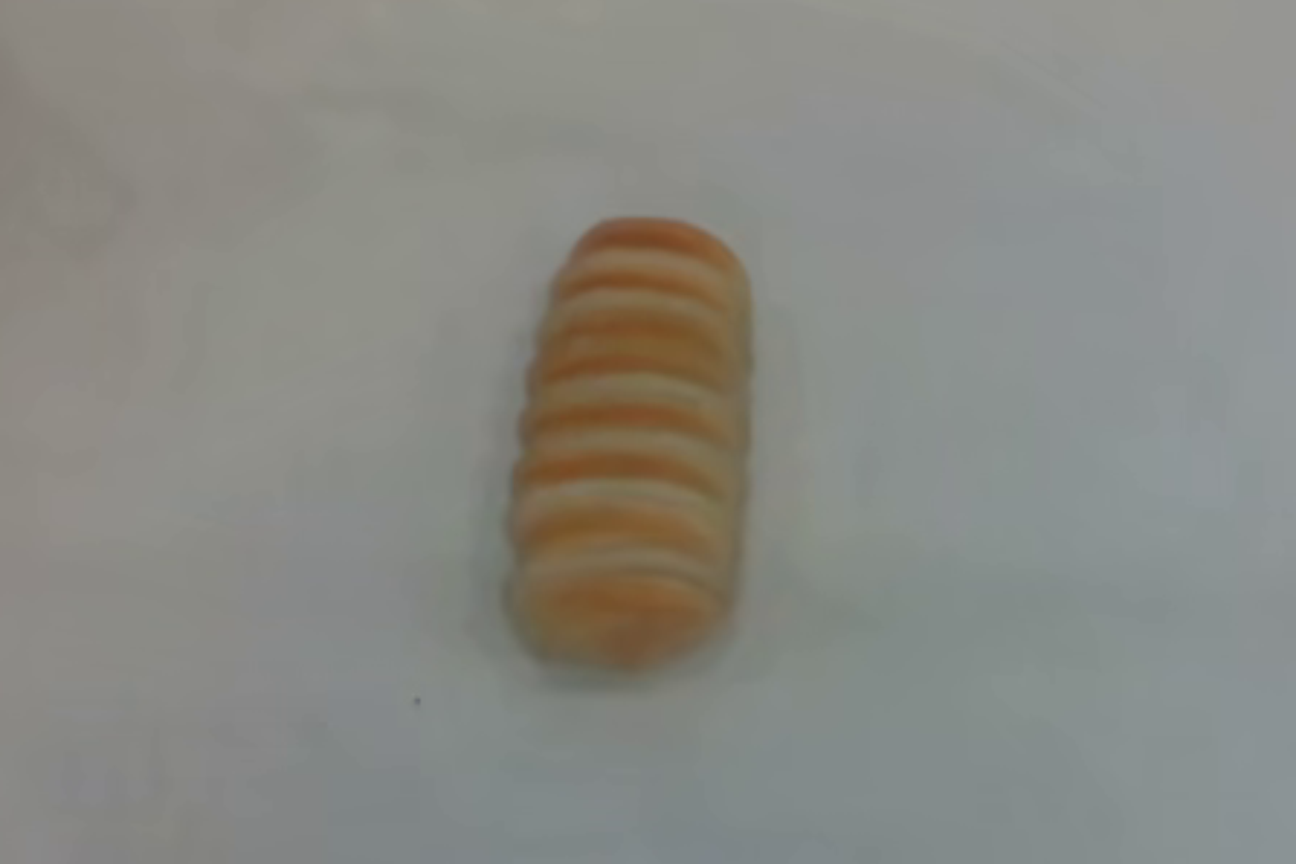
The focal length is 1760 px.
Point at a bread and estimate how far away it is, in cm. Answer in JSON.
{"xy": [627, 505], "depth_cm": 45.8}
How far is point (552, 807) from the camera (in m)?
0.457
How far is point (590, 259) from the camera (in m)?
0.507
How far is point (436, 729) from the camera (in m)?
0.467
